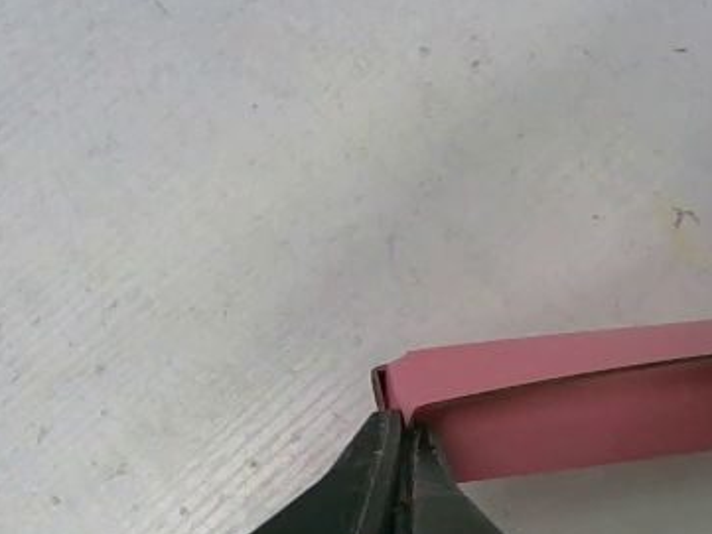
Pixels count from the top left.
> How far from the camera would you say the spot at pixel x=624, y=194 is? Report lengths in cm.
25 centimeters
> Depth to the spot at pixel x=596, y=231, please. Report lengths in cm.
24 centimeters
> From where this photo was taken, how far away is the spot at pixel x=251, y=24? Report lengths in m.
0.27 meters
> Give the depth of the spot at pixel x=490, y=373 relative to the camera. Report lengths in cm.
14 centimeters
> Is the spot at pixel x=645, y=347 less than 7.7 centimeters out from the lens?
no
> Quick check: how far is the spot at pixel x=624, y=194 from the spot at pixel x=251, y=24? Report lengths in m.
0.14 meters
